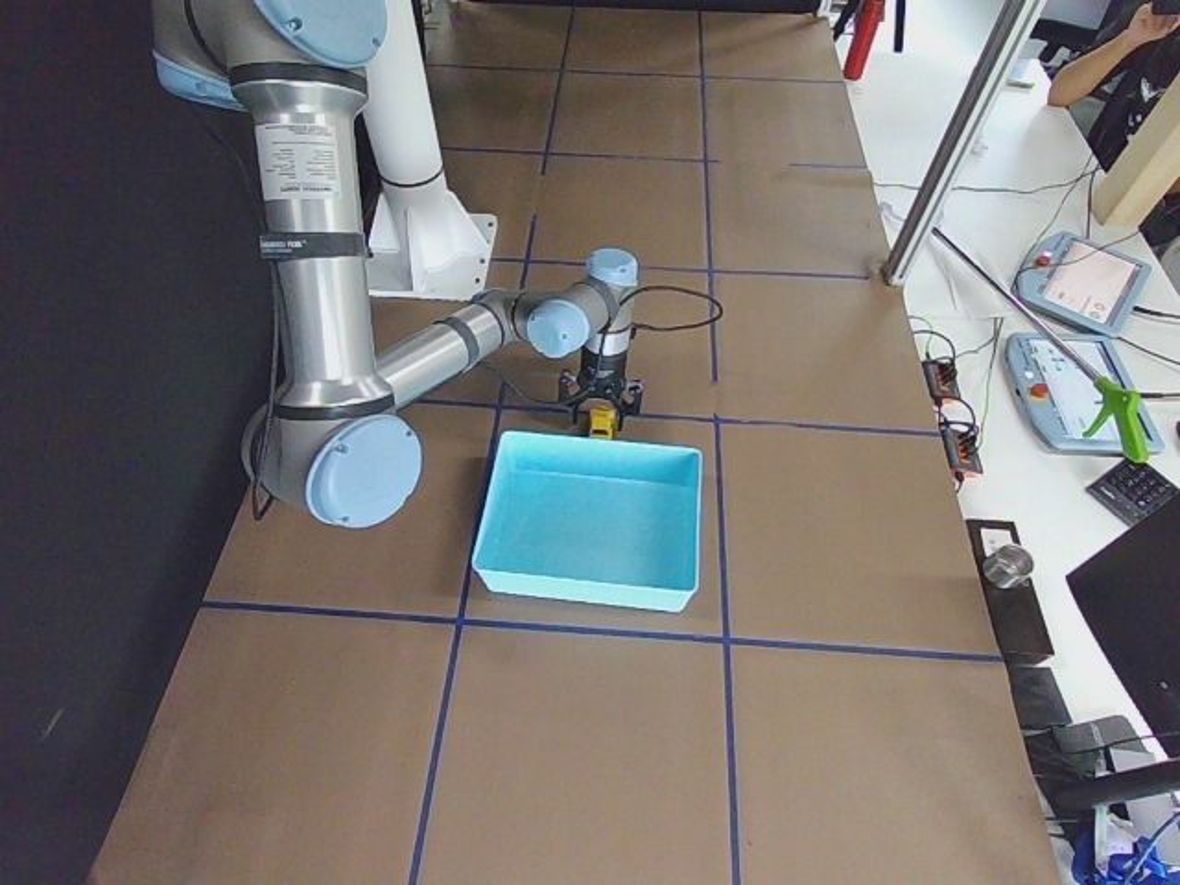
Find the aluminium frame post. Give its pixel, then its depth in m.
(1009, 32), 1.021 m
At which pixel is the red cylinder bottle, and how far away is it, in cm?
(867, 28), 201.9 cm
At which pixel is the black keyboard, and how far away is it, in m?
(1127, 489), 1.262 m
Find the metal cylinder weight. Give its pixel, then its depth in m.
(1011, 565), 1.095 m
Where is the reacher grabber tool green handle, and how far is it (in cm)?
(1110, 393), 125.1 cm
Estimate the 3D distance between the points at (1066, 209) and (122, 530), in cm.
215.8
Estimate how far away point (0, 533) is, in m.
0.773
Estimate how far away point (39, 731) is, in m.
0.866
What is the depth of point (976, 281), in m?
1.559
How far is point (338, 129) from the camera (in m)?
0.606
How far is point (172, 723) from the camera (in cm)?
94.1
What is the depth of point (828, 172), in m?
1.659
